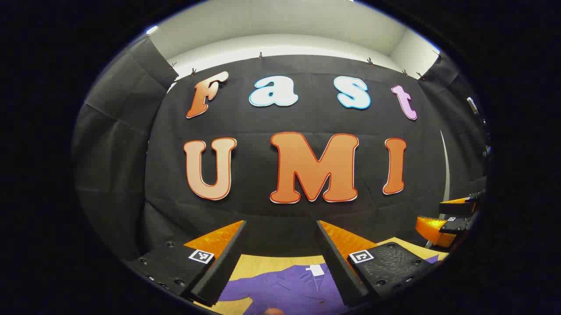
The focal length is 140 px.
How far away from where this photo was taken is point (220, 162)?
22.87 inches

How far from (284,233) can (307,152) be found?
16.95 inches

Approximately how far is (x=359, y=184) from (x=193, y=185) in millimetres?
779

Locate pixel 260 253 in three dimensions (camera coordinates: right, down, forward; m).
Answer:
(-0.103, 0.555, 0.581)

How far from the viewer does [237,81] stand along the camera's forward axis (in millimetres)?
630

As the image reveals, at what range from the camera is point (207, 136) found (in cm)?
60.5

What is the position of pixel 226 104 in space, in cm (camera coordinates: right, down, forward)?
(-27.1, -32.5, 61.7)

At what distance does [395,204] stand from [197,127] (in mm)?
1153

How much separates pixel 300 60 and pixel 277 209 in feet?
3.014

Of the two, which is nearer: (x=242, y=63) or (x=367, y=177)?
(x=367, y=177)

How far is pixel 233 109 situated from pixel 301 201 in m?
0.572

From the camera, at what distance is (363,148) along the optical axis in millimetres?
552

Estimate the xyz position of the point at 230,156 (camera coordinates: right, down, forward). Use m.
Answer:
(-0.218, -0.020, 0.580)

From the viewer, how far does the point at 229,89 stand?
2.057ft

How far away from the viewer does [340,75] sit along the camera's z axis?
600mm

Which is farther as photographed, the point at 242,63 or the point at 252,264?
the point at 242,63

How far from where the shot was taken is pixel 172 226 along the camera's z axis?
0.568 meters

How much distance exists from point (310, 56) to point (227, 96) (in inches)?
22.62

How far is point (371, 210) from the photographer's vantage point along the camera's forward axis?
528mm

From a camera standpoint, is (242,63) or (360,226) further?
(242,63)

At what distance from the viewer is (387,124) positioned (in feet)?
1.853
